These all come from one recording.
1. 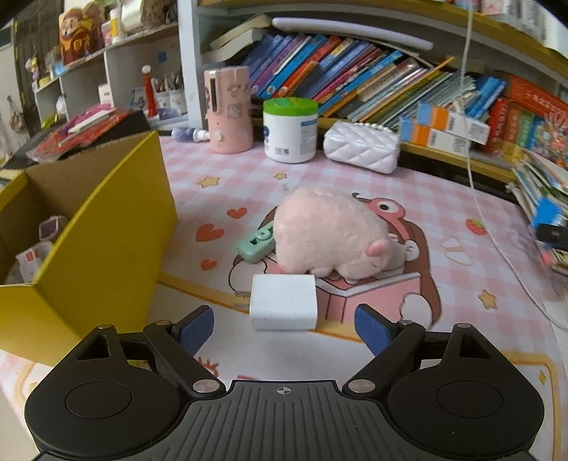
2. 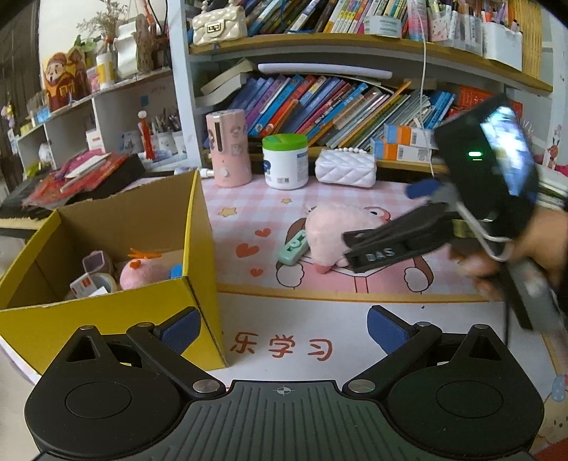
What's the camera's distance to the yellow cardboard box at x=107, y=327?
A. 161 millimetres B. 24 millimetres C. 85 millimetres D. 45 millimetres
A
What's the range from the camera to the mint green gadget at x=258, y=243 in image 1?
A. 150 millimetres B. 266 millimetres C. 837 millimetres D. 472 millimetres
B
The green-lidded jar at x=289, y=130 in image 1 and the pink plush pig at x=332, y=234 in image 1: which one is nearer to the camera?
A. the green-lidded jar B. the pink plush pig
B
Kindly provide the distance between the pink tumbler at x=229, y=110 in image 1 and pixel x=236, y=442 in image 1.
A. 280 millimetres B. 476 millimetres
B
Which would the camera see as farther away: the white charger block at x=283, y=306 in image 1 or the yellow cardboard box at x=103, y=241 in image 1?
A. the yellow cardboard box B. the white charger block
B
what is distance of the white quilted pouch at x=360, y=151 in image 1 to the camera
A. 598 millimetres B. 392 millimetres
B
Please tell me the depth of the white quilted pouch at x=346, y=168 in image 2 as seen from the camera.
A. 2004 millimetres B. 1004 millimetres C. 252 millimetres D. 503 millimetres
D
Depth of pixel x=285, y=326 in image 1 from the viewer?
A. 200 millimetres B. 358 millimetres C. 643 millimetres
A
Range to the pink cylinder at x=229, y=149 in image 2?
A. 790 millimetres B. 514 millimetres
B
